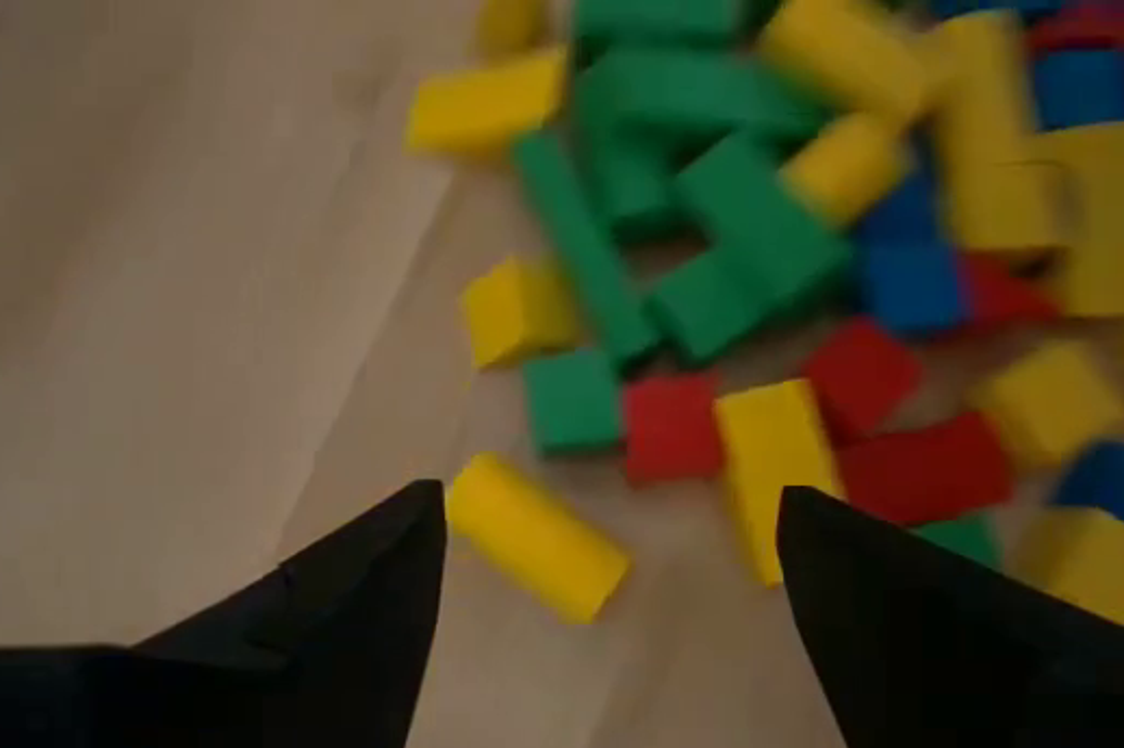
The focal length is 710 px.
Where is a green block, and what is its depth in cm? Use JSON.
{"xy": [571, 380], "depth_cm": 23.0}
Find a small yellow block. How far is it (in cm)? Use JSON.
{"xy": [1049, 400], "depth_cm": 22.2}
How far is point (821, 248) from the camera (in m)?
0.222
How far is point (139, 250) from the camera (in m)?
0.280
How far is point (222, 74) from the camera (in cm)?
29.5
